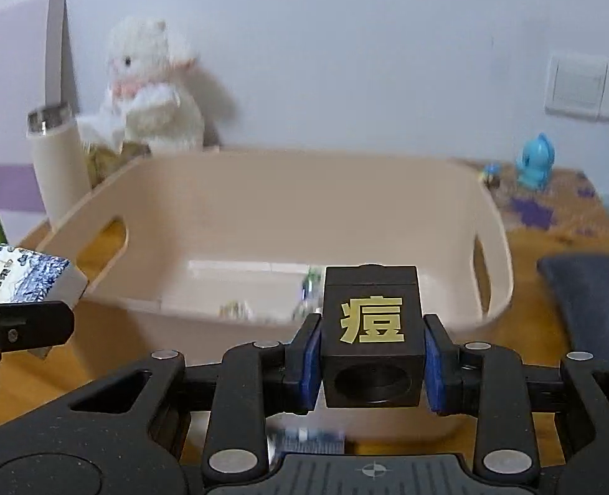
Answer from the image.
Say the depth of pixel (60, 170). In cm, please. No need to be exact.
47 centimetres.
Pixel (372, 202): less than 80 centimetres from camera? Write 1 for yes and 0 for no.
1
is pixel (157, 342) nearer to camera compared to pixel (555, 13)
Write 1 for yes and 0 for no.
1
